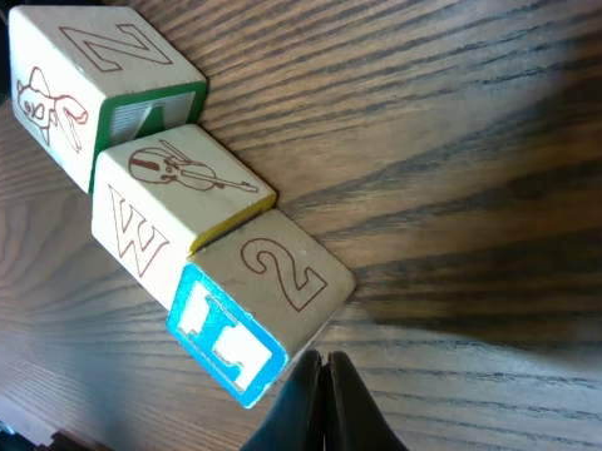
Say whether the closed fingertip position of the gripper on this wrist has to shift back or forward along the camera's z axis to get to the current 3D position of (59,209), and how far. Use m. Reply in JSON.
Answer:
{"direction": "forward", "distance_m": 0.093}

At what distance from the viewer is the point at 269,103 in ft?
0.322

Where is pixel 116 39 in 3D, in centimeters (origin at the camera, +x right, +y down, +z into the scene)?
(-4.4, -4.4, 9.8)

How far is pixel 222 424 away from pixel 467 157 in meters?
0.161

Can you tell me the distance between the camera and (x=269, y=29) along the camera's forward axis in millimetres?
90

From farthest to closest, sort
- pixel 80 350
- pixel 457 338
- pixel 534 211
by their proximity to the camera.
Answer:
pixel 80 350 > pixel 457 338 > pixel 534 211

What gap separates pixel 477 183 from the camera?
0.077 metres

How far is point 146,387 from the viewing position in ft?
0.708

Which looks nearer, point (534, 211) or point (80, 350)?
point (534, 211)

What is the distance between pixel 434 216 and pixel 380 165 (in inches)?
0.62

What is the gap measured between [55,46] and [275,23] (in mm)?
46

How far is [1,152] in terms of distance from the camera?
19.8 centimetres

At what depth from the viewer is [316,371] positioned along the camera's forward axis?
0.264 ft

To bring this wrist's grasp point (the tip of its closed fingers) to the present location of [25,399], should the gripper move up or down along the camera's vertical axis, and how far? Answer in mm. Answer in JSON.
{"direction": "down", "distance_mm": 133}

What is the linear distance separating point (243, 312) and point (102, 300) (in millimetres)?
147

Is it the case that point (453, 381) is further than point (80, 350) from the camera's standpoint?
No

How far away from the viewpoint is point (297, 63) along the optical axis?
89 millimetres

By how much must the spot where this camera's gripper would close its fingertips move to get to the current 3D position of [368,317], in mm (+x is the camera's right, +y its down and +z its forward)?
(13, -10, 13)

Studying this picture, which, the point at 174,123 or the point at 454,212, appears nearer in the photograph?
the point at 454,212

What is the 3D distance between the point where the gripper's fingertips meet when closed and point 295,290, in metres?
0.021

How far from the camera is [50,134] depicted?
10.1 centimetres

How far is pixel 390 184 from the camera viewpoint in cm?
8.8

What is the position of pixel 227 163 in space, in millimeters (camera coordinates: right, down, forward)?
(-19, -16, 106)

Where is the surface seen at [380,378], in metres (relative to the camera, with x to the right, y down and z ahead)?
(0.023, 0.043, 0.114)

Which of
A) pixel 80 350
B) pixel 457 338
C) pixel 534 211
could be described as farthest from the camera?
pixel 80 350

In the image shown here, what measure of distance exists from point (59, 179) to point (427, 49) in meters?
0.163

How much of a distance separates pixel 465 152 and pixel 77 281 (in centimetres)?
20.1
